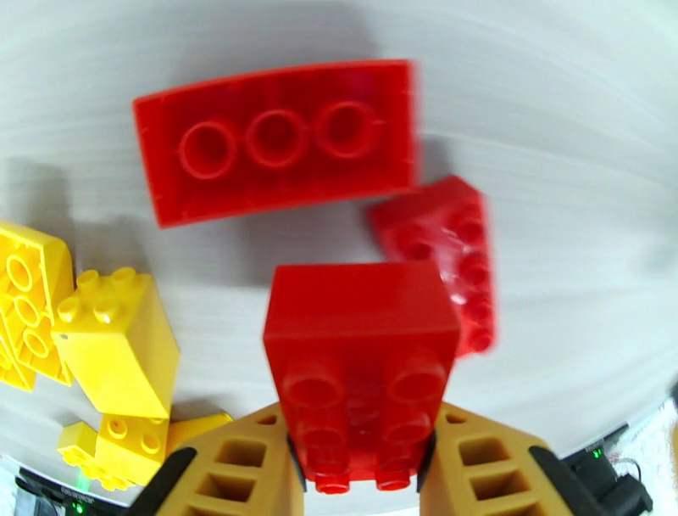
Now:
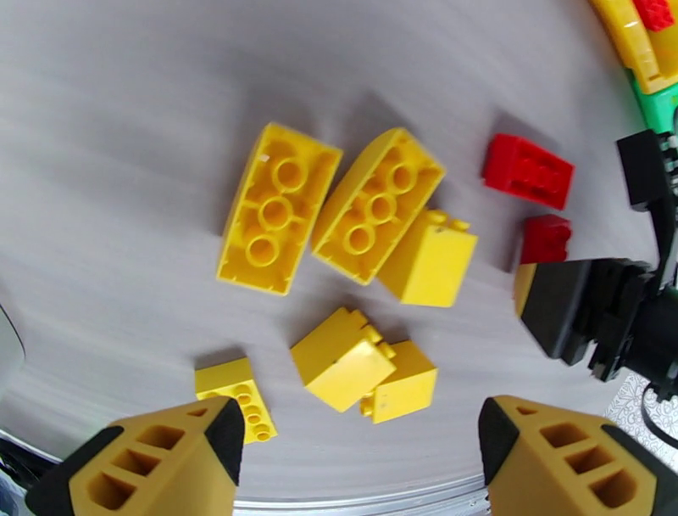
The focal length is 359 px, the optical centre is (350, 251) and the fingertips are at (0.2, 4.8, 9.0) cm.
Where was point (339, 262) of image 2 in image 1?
[37, 367]
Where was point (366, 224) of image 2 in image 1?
[28, 328]
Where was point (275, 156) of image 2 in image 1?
out of view
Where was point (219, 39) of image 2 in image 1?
out of view
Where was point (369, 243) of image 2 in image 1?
[44, 346]
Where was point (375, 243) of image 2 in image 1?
[47, 346]
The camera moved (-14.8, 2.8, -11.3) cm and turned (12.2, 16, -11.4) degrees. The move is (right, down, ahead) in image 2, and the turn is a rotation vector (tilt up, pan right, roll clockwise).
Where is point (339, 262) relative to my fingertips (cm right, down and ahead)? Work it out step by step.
Same point in image 1: (37, 367)
Lens distortion: too large to triangulate
Depth ≈ 15.5 cm
Right of the camera = (x − centre x) × depth / focal length = (339 − 350) × 15.5 / 359 = -0.5 cm
Down from the camera = (y − centre y) × depth / focal length = (262 − 251) × 15.5 / 359 = 0.5 cm
Offset = (right, down, depth) − fingertips = (-0.5, 0.5, 15.5) − (0.2, 4.8, 9.0) = (-0.7, -4.3, 6.5) cm
If I closed now, would that point be between the fingertips? no
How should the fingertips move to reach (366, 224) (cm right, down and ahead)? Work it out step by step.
Same point in image 1: (28, 328)
Lens distortion: too large to triangulate
Depth ≈ 15.3 cm
Right of the camera = (x − centre x) × depth / focal length = (366 − 350) × 15.3 / 359 = 0.7 cm
Down from the camera = (y − centre y) × depth / focal length = (224 − 251) × 15.3 / 359 = -1.2 cm
Offset = (right, down, depth) − fingertips = (0.7, -1.2, 15.3) − (0.2, 4.8, 9.0) = (0.5, -6.0, 6.3) cm
If I closed now, would that point be between the fingertips? no
